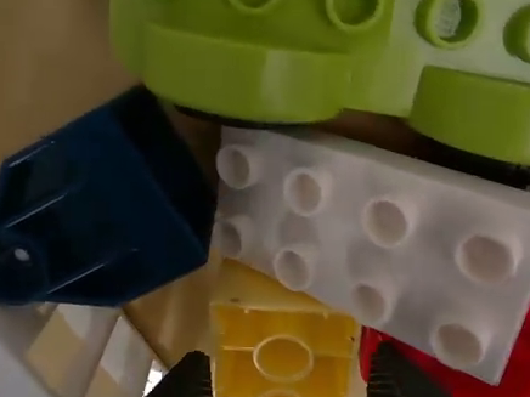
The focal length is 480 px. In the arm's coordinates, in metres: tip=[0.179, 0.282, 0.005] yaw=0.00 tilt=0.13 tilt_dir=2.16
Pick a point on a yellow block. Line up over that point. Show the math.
Yellow block: at (282, 385)
Where the gripper would land: (293, 355)
Gap right in the picture ≈ -0.002 m
Gap up in the picture ≈ -0.009 m
Picture right, in the arm's axes = (cos(yaw), sin(yaw)) = (cos(0.00), sin(0.00)) = (1.000, 0.000)
Picture up, in the arm's axes = (-sin(yaw), cos(yaw)) = (0.000, 1.000)
Move = gap right × picture right + gap up × picture up = -0.002 × (1.000, 0.000) + (-0.009) × (0.000, 1.000) = (-0.002, -0.009) m
Goal = tip + move = (0.179, 0.282) + (-0.002, -0.009) = (0.177, 0.273) m
Length of the move = √((-0.002)² + (-0.009)²) = 0.009 m
Lined up before moving (within 0.02 m)? 0.009 < 0.02, so yes
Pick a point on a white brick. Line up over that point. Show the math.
White brick: at (376, 227)
Where the gripper would land: (293, 355)
Gap right in the picture ≈ 0.015 m
Gap up in the picture ≈ 0.032 m
Picture right, in the arm's axes = (cos(yaw), sin(yaw)) = (cos(0.00), sin(0.00)) = (1.000, 0.000)
Picture up, in the arm's axes = (-sin(yaw), cos(yaw)) = (0.000, 1.000)
Move = gap right × picture right + gap up × picture up = 0.015 × (1.000, 0.000) + 0.032 × (0.000, 1.000) = (0.015, 0.032) m
Goal = tip + move = (0.179, 0.282) + (0.015, 0.032) = (0.194, 0.314) m
Length of the move = √(0.015² + 0.032²) = 0.035 m
Lined up before moving (within 0.02 m)? 0.035 ≥ 0.02, so no
